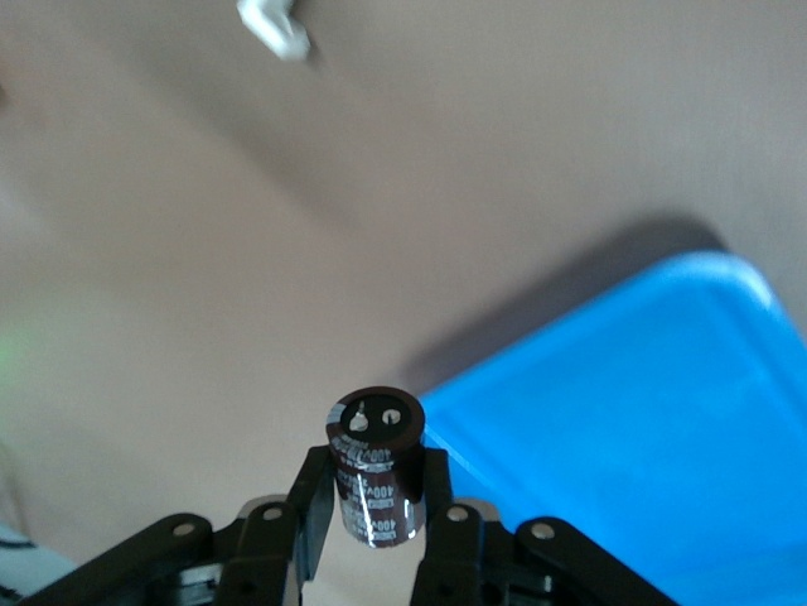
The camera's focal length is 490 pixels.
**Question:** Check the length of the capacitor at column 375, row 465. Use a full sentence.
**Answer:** At full length, the capacitor at column 375, row 465 measures close to 0.050 metres.

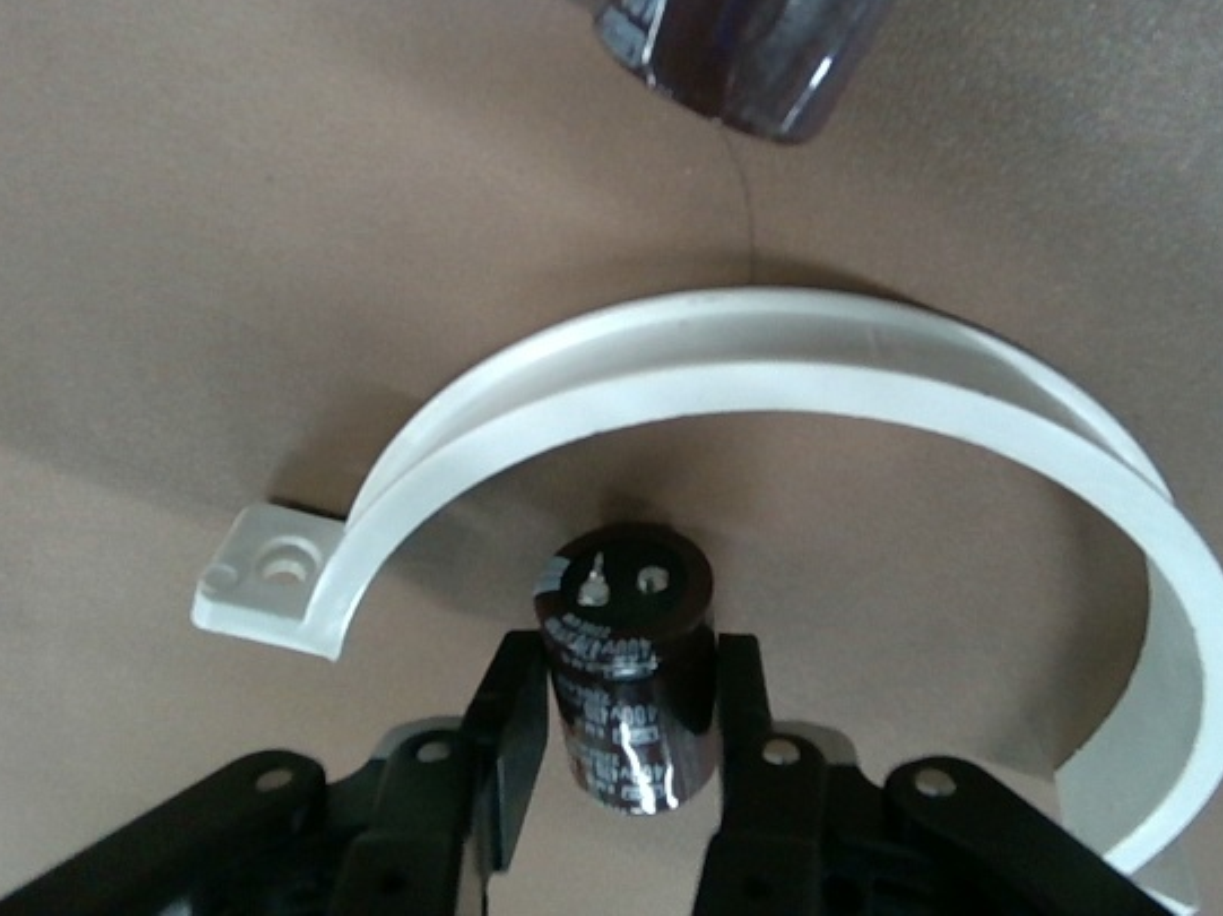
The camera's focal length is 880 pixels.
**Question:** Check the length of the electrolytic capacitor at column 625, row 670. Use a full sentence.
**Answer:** At full length, the electrolytic capacitor at column 625, row 670 measures close to 0.051 metres.

